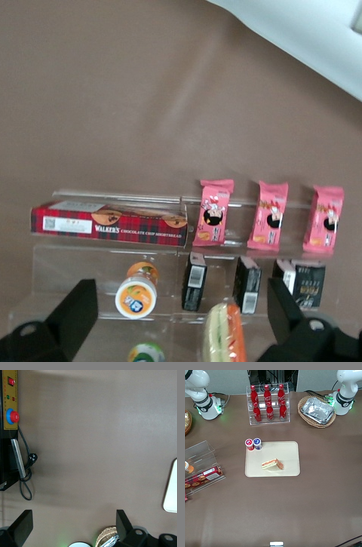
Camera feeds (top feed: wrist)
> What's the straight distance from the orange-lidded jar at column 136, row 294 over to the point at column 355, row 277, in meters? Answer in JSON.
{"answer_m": 0.460}
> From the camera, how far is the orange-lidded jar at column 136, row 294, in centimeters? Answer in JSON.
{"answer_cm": 39.9}
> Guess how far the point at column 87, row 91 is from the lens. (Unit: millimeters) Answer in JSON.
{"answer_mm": 555}
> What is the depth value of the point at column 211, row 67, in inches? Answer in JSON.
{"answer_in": 21.8}
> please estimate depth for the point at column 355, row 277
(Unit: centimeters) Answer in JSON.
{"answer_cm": 57.5}
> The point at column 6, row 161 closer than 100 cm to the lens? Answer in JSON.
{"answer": true}
